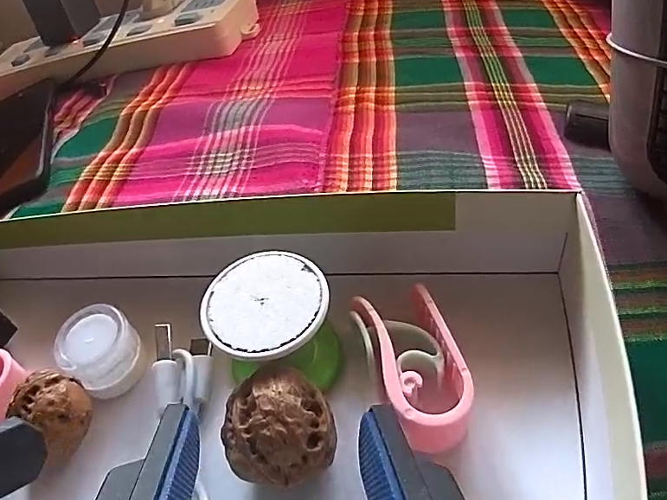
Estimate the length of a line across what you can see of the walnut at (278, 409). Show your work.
Physical size ≈ 2.9 cm
Opposite edges: (278, 366), (278, 484)
Apparent size = 484 - 366 = 118 px
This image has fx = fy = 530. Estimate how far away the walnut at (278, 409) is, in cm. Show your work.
Distance = focal length × physical size / apparent size = 530 × 2.9 / 118 = 13.0 cm
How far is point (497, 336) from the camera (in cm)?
14.8
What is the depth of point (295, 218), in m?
0.162
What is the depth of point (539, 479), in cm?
11.8
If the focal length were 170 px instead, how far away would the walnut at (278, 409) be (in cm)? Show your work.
Distance = focal length × physical size / apparent size = 170 × 2.9 / 118 = 4.2 cm
